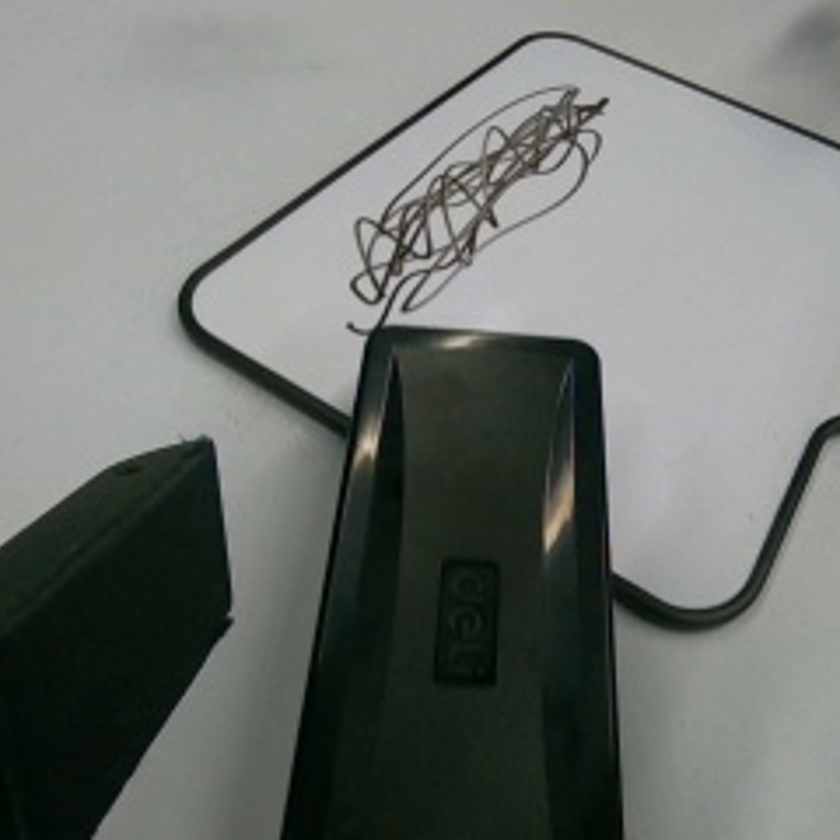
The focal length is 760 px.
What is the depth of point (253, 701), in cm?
14.5
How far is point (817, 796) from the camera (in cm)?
14.7
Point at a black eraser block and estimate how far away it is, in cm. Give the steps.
Location: (460, 698)
Endpoints: (327, 584), (610, 584)
Apparent span = 610 - 327 = 283 px
Real span ≈ 4.9 cm
Distance from the camera = focal length × real span / apparent span = 760 × 4.9 / 283 = 13.2 cm
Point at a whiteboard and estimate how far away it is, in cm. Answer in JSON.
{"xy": [589, 204], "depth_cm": 24.4}
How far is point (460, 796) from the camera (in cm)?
11.3
